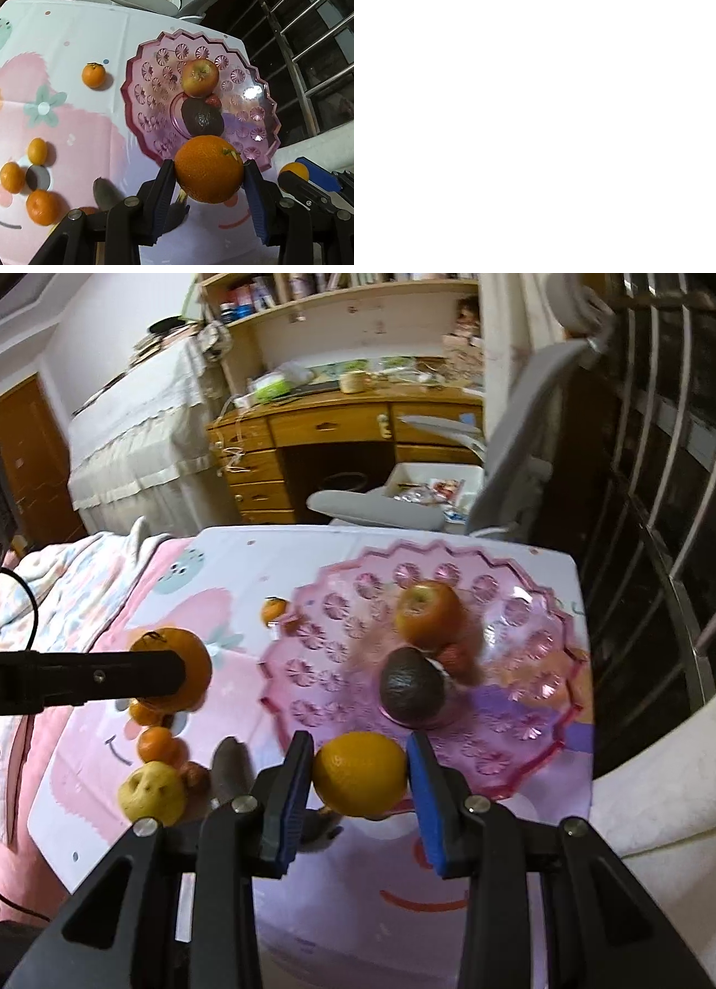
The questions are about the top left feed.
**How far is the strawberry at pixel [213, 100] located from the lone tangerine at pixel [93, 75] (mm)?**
~204 mm

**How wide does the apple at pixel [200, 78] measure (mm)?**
~64 mm

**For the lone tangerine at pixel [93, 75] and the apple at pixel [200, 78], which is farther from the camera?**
the apple

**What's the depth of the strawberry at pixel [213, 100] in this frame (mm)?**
~344 mm

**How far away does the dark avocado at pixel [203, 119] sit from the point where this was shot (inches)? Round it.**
~12 in

